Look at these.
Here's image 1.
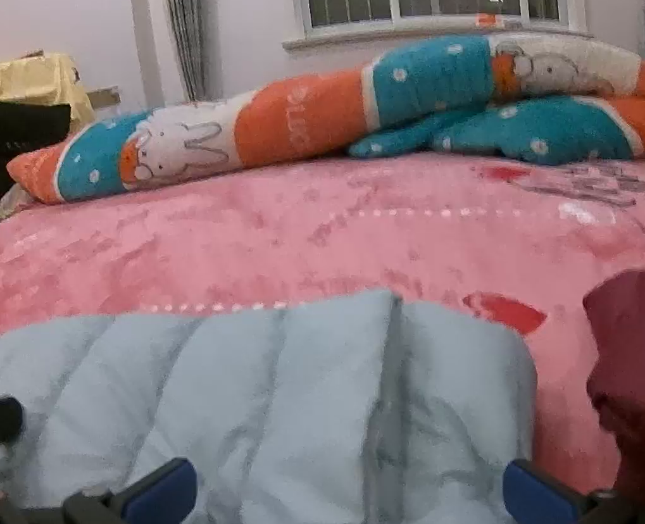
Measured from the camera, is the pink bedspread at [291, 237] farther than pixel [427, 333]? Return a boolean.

true

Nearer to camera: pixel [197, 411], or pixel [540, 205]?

pixel [197, 411]

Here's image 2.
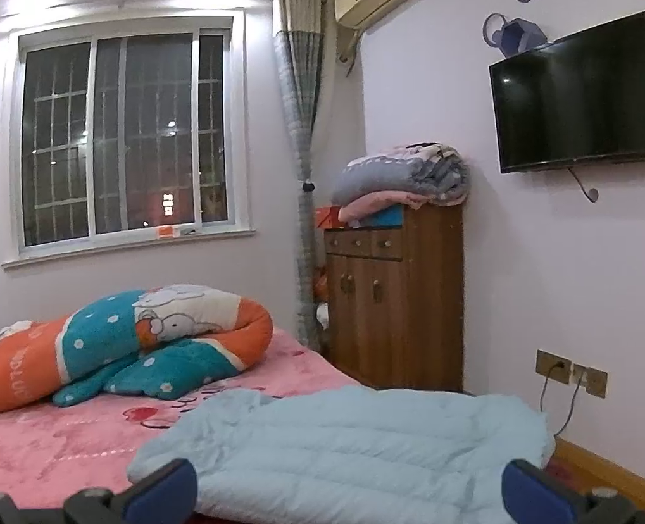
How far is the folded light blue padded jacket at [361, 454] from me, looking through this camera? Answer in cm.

roughly 43.4 centimeters

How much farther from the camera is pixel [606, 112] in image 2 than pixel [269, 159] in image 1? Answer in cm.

29.2 centimeters

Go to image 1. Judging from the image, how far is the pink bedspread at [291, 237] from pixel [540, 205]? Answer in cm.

roughly 25.0 centimeters

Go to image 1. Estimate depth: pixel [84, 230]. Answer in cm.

roughly 66.4 centimeters

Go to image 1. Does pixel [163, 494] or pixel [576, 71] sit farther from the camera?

pixel [576, 71]

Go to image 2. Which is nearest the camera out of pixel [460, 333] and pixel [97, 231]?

pixel [460, 333]

